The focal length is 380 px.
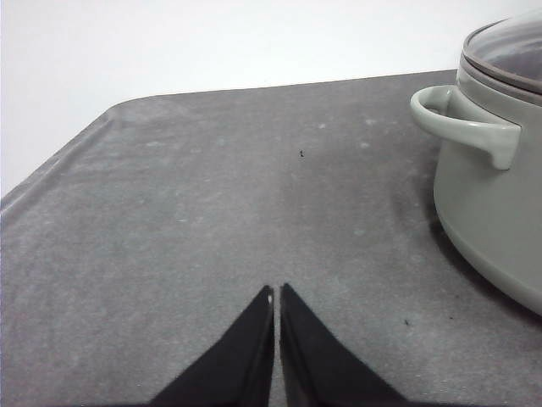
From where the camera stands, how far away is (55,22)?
67.9 cm

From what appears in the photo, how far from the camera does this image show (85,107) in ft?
2.48

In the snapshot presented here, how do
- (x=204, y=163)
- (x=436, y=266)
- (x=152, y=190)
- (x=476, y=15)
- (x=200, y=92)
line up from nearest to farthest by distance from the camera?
1. (x=436, y=266)
2. (x=152, y=190)
3. (x=204, y=163)
4. (x=476, y=15)
5. (x=200, y=92)

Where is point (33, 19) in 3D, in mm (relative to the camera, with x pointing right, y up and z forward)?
(-438, 323, 677)

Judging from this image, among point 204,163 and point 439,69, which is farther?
point 439,69

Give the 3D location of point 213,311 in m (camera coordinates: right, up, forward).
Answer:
(-0.049, -0.078, 0.276)

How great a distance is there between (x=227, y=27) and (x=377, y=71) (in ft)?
0.91

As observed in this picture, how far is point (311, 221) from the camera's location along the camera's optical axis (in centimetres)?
35.6

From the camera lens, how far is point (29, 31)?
27.08 inches

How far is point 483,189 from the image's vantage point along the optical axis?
224 mm

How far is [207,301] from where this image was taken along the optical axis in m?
0.28

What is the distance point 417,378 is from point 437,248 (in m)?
0.12

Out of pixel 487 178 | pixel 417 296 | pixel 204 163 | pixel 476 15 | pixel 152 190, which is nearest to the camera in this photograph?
pixel 487 178

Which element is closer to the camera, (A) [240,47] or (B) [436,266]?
(B) [436,266]

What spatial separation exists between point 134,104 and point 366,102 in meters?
0.43

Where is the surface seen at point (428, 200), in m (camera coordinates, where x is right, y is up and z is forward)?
(0.138, 0.002, 0.365)

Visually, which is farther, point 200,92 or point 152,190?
point 200,92

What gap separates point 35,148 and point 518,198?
88.0 cm

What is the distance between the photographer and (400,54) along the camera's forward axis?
68.3cm

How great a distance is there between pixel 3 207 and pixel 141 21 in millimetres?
407

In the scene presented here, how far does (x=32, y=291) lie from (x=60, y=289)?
2.4cm

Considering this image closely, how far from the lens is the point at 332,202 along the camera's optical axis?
379 millimetres

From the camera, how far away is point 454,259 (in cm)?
29.6
